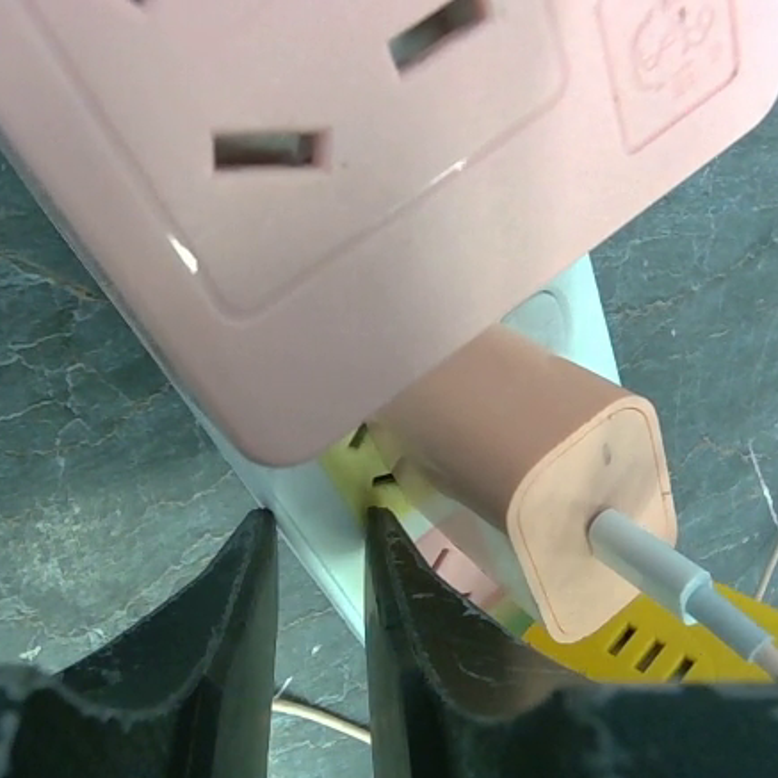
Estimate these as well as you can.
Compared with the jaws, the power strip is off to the right.
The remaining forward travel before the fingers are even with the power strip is 1.3 inches.
